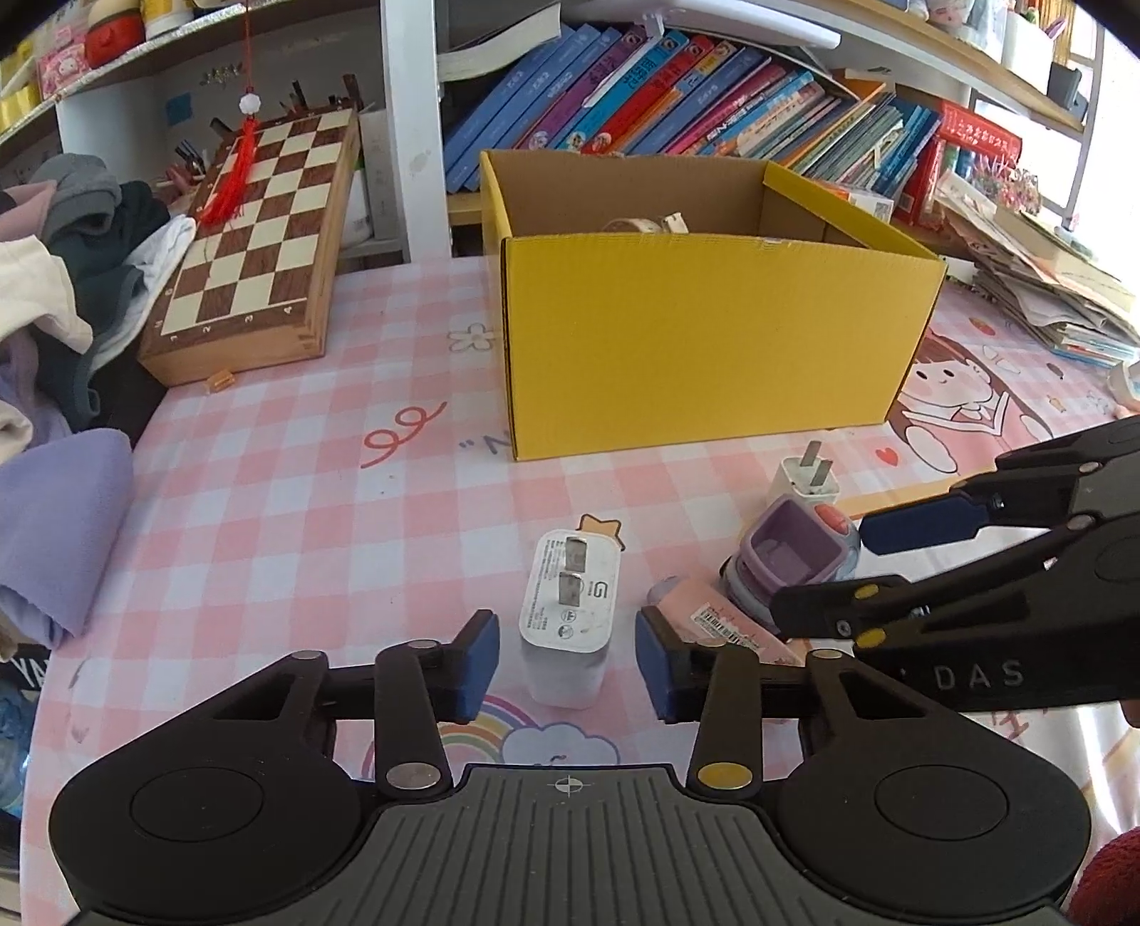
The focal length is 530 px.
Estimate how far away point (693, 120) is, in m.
0.46
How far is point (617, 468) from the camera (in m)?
0.27
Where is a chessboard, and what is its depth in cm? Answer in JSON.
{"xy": [247, 297], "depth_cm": 30.1}
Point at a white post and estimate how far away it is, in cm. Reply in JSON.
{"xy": [421, 120], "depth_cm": 35.9}
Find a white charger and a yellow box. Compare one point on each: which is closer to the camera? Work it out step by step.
White charger: at (571, 586), depth ~ 16.0 cm
Yellow box: at (726, 329), depth ~ 23.0 cm
Depths: 16.0 < 23.0
Answer: white charger
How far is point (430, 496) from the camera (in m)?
0.25
